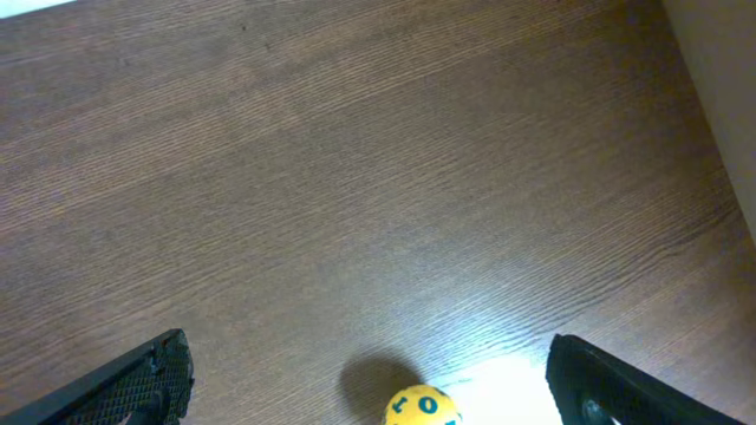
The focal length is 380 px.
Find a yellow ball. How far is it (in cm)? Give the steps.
Pixel: (421, 406)
Edges: (389, 404), (454, 404)
Apparent size = 454 - 389 = 65 px
Real size ≈ 4.9 cm
Depth = focal length × real size / apparent size = 380 × 4.9 / 65 = 28.6 cm
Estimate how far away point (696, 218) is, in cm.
42.5
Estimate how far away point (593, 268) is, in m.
0.389
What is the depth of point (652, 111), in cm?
42.0
